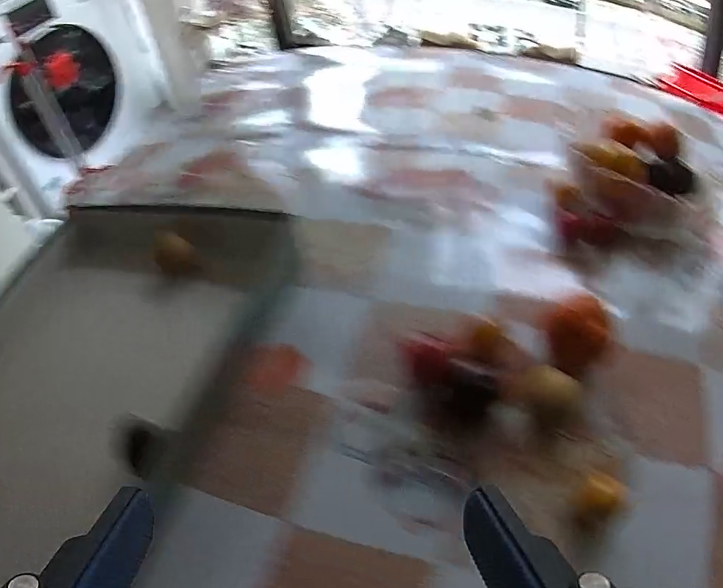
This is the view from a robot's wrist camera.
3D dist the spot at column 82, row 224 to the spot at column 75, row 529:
24.3 cm
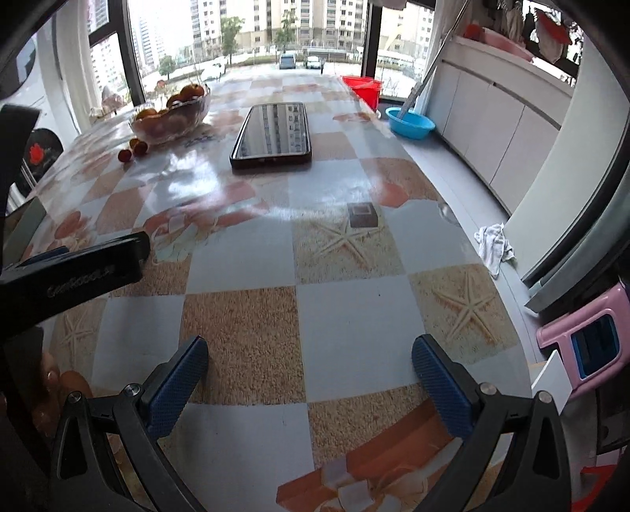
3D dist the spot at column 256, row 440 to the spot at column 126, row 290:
12.4 cm
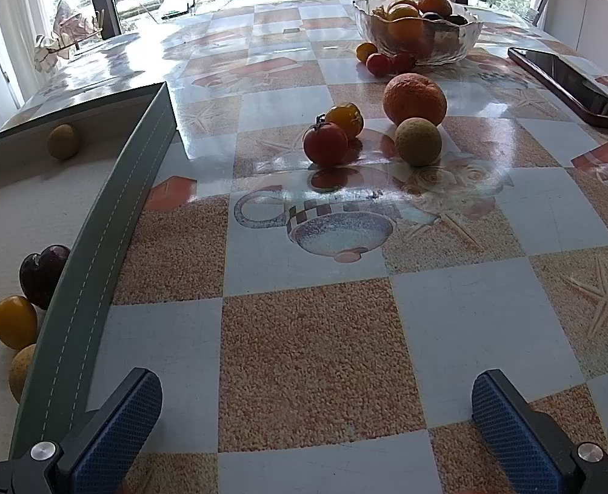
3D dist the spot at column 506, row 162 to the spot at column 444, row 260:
9.2 cm
